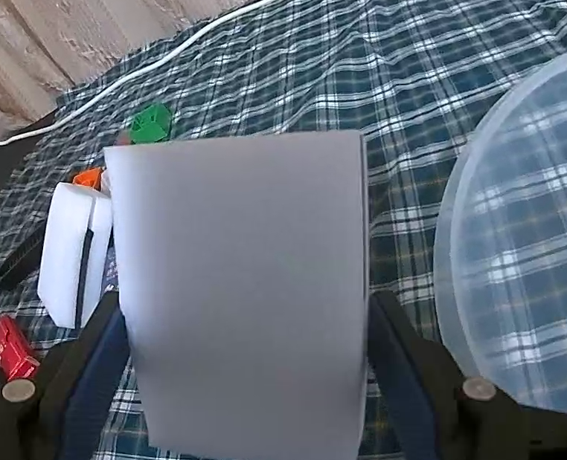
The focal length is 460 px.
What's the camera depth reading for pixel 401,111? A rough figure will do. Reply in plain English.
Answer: I'd say 27 centimetres.
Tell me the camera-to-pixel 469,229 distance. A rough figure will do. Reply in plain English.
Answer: The depth is 17 centimetres.
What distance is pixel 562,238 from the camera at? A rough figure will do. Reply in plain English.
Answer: Approximately 17 centimetres.
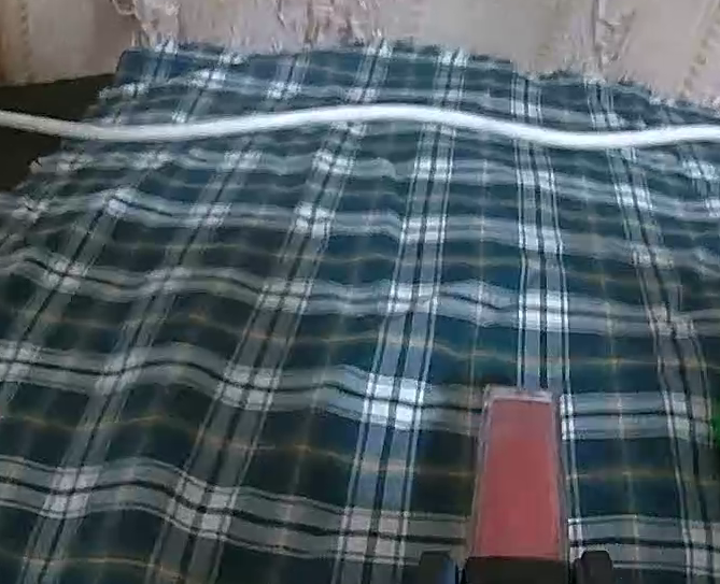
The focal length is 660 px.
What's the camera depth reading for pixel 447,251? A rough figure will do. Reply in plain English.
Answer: I'd say 21 centimetres.
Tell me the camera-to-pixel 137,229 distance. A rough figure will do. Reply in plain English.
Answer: The depth is 23 centimetres.
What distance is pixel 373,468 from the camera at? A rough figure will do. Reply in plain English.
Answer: Approximately 15 centimetres.
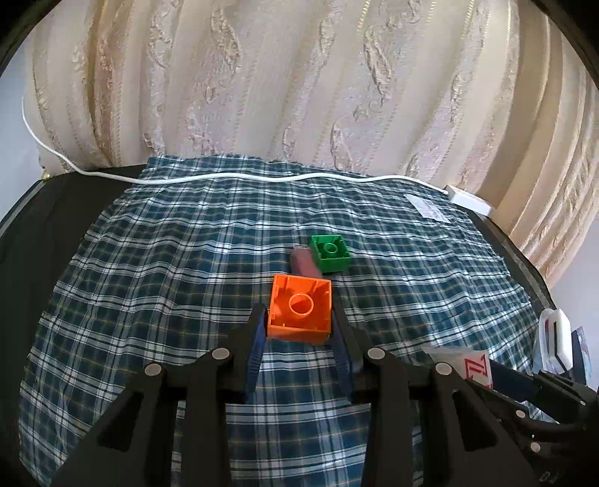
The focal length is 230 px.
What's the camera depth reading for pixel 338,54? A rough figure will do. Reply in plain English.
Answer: I'd say 26 centimetres.
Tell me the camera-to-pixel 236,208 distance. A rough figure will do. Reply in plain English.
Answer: The depth is 27 centimetres.
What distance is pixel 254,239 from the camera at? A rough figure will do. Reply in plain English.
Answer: Approximately 24 centimetres.
